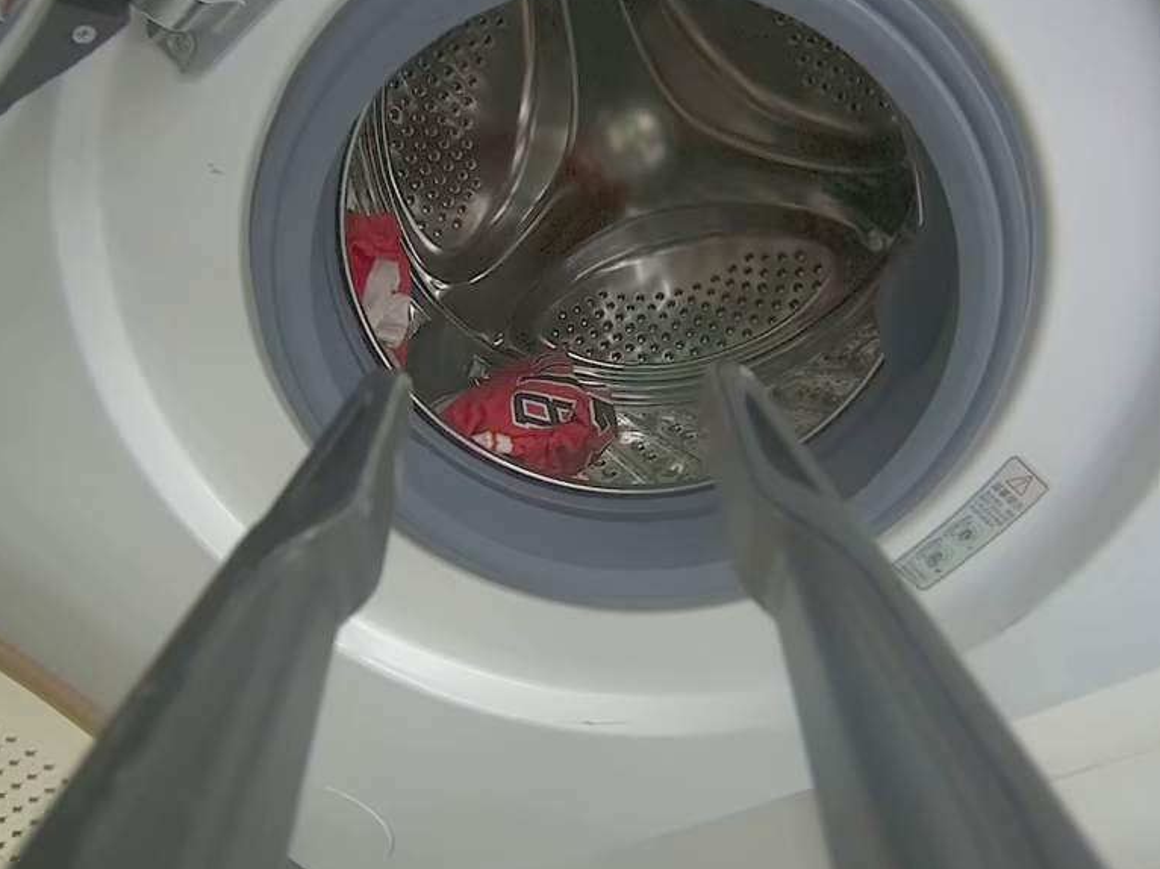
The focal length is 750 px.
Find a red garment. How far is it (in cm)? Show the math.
Location: (526, 415)
Endpoints: (492, 376), (586, 469)
Size in pixels = √((586 - 492)² + (469 - 376)²) = 132 px
Actual size ≈ 9.4 cm
Distance from the camera = focal length × actual size / size in pixels = 750 × 9.4 / 132 = 53.4 cm
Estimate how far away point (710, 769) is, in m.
0.445
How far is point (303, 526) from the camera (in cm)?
8.3
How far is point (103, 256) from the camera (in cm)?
35.2
